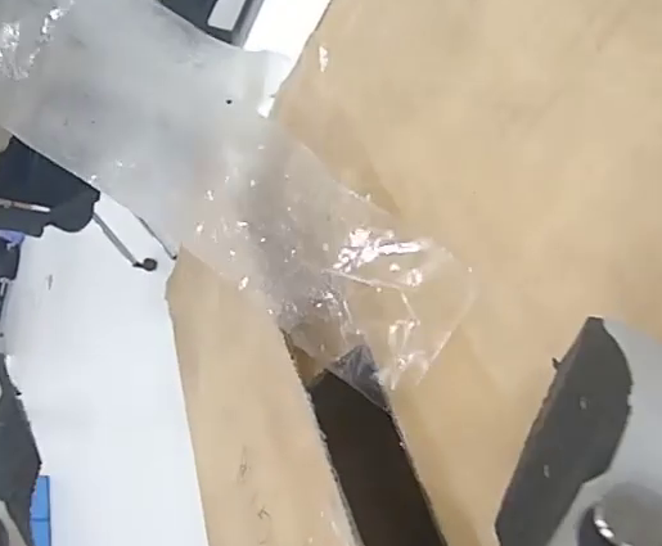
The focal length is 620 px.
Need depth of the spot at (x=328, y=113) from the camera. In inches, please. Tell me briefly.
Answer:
Somewhere near 8.4 inches.
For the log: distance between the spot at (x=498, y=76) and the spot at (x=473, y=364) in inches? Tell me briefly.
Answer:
Roughly 2.7 inches.
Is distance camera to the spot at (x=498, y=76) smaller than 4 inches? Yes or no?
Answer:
no
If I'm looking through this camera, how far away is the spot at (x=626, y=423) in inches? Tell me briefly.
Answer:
Around 3.2 inches.
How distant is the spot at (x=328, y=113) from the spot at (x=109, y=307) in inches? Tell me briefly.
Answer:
Approximately 119.7 inches.
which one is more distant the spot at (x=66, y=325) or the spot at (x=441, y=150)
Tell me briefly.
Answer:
My answer is the spot at (x=66, y=325).
